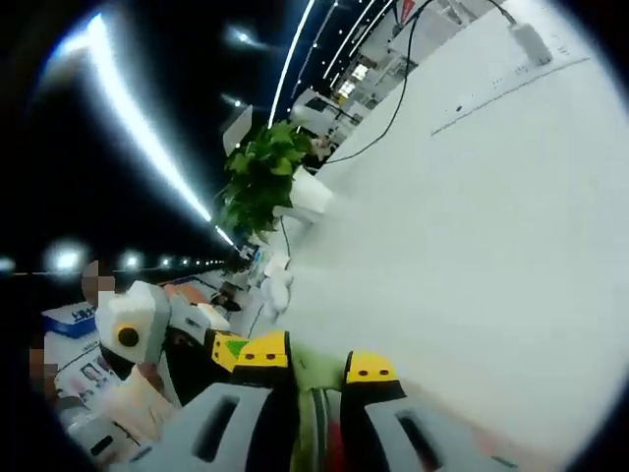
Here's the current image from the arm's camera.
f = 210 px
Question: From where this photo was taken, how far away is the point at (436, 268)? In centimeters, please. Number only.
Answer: 14

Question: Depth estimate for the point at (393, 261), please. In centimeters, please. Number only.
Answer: 20

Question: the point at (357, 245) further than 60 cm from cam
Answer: no

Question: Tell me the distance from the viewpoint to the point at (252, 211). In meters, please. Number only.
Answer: 0.53

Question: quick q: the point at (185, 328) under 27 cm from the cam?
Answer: yes

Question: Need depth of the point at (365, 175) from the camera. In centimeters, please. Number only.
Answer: 44

